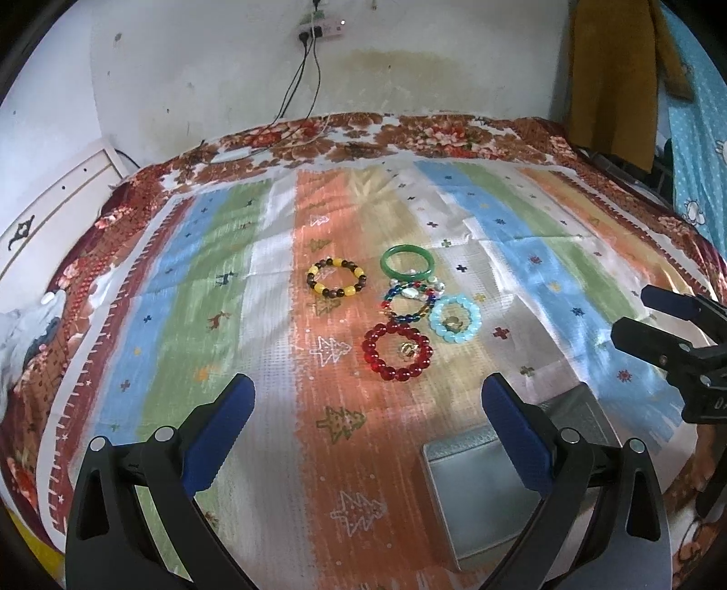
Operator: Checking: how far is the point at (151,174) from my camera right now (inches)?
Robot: 28.3 in.
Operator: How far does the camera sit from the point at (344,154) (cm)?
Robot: 74.0 cm.
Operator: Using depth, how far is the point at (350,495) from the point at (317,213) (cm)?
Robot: 45.3 cm.
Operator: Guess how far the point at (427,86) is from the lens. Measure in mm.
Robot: 851 mm.
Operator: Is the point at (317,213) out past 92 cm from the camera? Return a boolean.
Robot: False
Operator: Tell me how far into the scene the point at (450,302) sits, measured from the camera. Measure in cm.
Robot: 33.3 cm.
